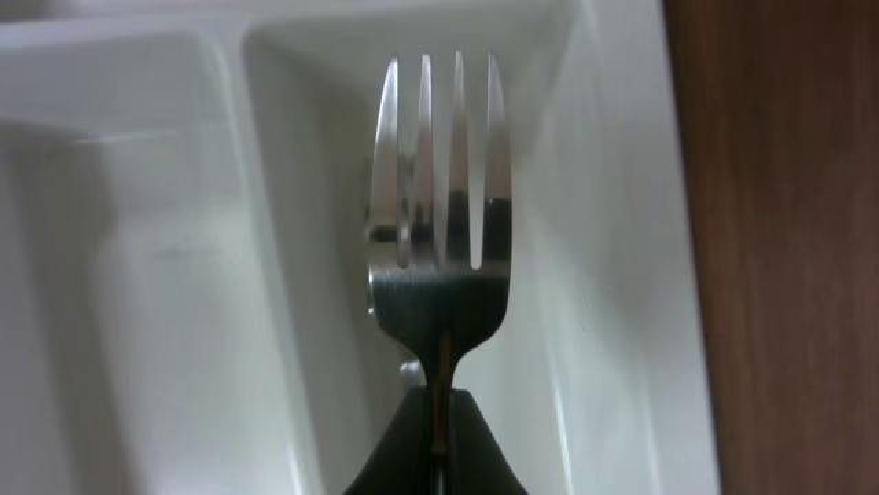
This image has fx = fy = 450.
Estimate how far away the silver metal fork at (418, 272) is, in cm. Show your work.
Actual span: about 2.8 cm
Edge pixels: (370, 272), (508, 272)
Span in the image = 508 - 370 = 138 px
Depth = focal length * actual span / span in the image = 450 * 2.8 / 138 = 9.1 cm
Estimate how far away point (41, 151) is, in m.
0.151
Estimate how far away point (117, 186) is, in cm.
15.6
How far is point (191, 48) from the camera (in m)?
0.121
